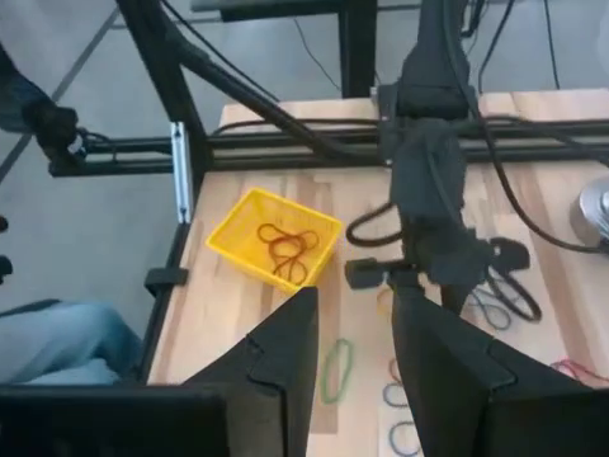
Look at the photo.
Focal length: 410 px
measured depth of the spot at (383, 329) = 507 mm
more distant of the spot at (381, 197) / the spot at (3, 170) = the spot at (3, 170)
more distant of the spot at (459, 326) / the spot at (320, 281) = the spot at (320, 281)
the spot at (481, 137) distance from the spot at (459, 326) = 655 mm
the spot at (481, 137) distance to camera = 659 mm
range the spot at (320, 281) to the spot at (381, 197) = 170 mm
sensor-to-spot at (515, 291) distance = 514 mm
